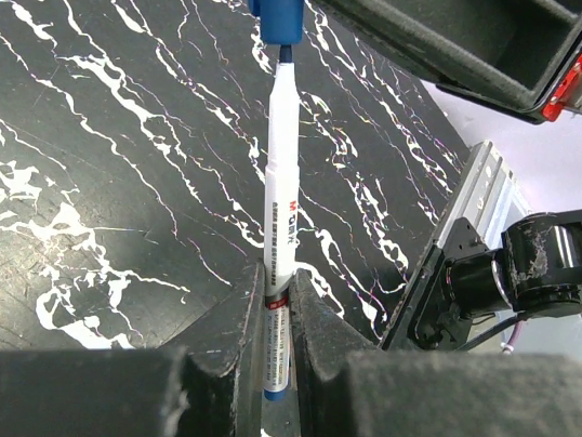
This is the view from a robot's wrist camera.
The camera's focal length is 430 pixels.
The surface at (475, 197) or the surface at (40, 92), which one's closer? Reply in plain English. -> That's the surface at (40, 92).
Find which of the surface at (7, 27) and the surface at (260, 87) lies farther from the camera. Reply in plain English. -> The surface at (260, 87), I'd say.
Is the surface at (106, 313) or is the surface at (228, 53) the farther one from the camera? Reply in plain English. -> the surface at (228, 53)
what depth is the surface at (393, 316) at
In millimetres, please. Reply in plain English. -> Maybe 399mm.
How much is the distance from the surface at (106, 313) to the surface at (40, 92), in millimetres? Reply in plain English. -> About 147mm.
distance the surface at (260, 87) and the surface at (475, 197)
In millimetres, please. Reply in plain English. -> I'd say 346mm.
